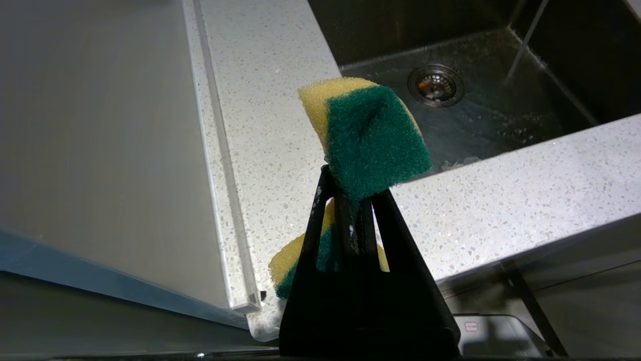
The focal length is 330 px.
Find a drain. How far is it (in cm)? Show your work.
Pixel: (434, 83)
Endpoints: (408, 85), (463, 85)
Size in pixels = 463 - 408 = 55 px
True size ≈ 11.5 cm
Distance from the camera = focal length * true size / size in pixels = 330 * 11.5 / 55 = 69.0 cm
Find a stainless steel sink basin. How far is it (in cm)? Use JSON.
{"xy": [432, 48], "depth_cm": 71.5}
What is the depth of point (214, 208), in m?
0.281
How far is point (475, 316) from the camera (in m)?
0.855
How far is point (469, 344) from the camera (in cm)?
82.7
